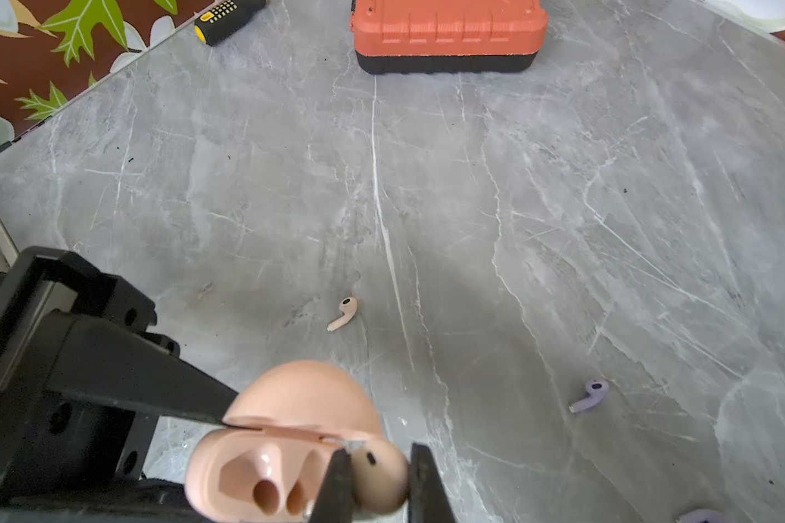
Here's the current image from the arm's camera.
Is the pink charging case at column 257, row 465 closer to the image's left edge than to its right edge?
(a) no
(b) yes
b

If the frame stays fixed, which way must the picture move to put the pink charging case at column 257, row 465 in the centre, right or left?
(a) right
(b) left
a

